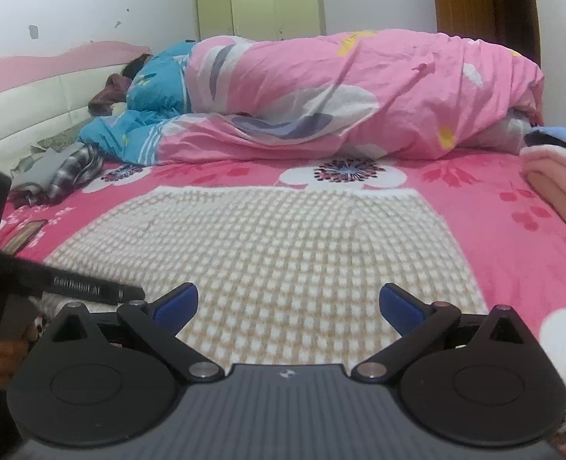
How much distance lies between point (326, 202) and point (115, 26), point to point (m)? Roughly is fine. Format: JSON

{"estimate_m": 1.80}

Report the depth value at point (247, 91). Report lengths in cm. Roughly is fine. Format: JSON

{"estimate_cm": 58}

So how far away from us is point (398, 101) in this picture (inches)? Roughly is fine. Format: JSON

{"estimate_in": 20}

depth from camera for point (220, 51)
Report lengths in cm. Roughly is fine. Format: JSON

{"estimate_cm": 58}

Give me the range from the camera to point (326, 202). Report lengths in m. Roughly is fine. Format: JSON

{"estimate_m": 0.33}

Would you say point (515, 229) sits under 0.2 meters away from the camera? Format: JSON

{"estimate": false}

